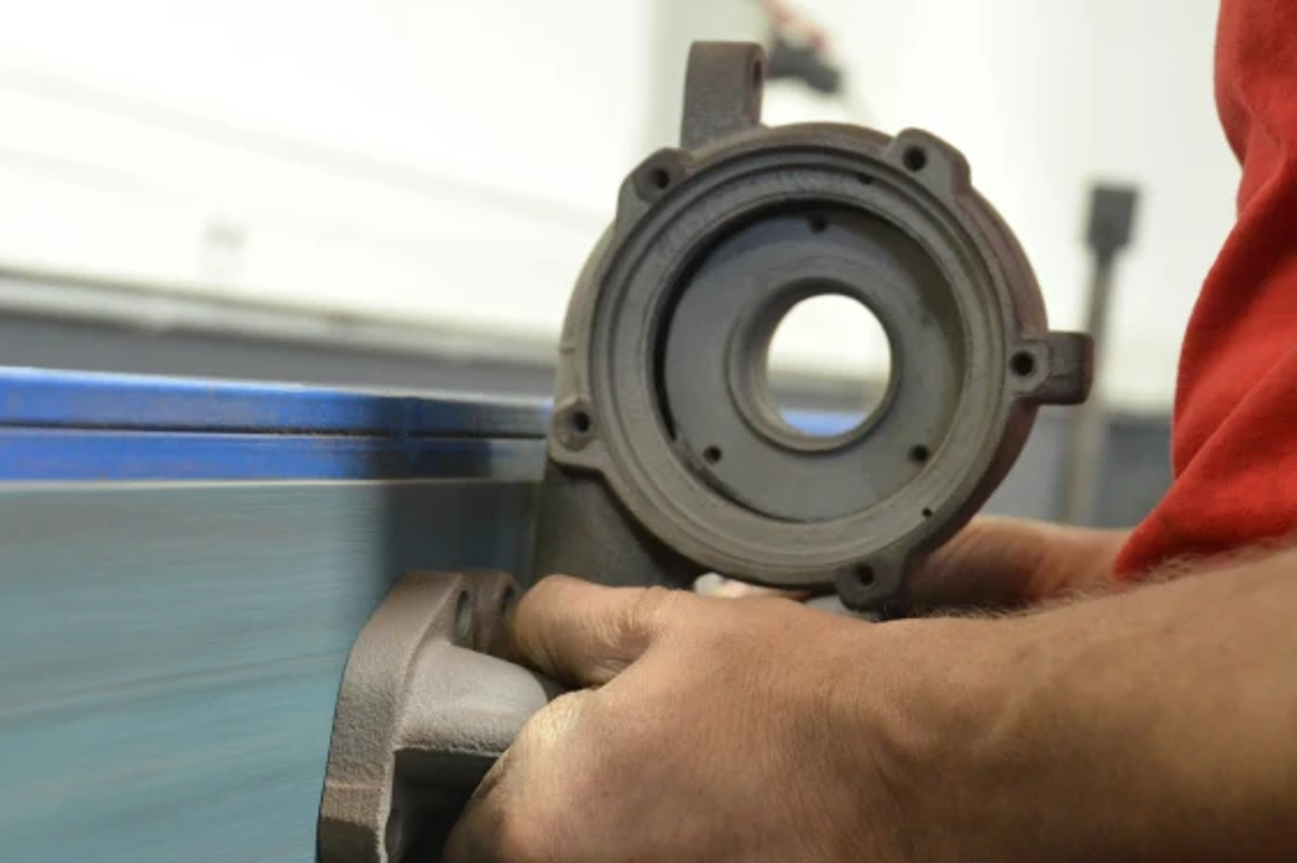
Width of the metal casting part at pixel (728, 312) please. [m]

0.140 m or so.

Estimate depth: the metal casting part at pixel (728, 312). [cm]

60.7 cm from the camera.

